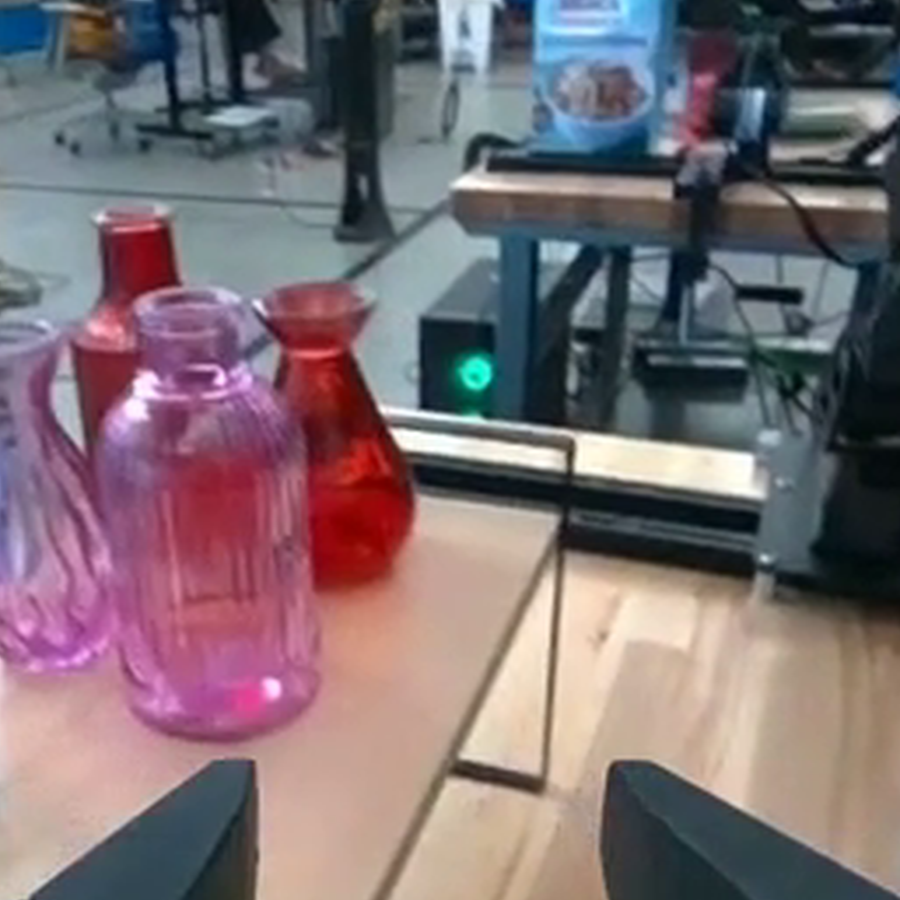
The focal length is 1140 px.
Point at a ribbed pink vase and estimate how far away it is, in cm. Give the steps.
Pixel: (29, 555)
Edge pixels: (11, 319), (34, 672)
Size in pixels = √((34 - 11)² + (672 - 319)²) = 354 px
True size ≈ 11.2 cm
Depth = focal length · true size / size in pixels = 1140 · 11.2 / 354 = 36.1 cm
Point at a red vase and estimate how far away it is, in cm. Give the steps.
Pixel: (316, 309)
Edge pixels: (310, 285), (374, 575)
Size in pixels = √((374 - 310)² + (575 - 285)²) = 297 px
True size ≈ 10.5 cm
Depth = focal length · true size / size in pixels = 1140 · 10.5 / 297 = 40.3 cm
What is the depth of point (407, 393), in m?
2.707
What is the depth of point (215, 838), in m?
0.085
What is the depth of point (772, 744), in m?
0.565
